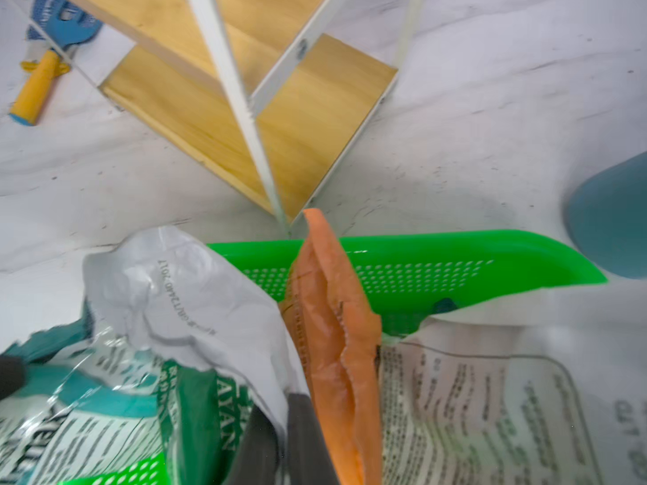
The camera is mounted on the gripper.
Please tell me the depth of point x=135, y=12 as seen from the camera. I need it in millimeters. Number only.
132
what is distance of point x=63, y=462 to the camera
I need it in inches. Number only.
6.0
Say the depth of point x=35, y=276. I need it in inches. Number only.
12.0
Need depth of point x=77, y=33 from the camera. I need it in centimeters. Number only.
37.5
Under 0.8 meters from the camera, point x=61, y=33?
yes
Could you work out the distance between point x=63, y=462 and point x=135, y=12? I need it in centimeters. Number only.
23.2
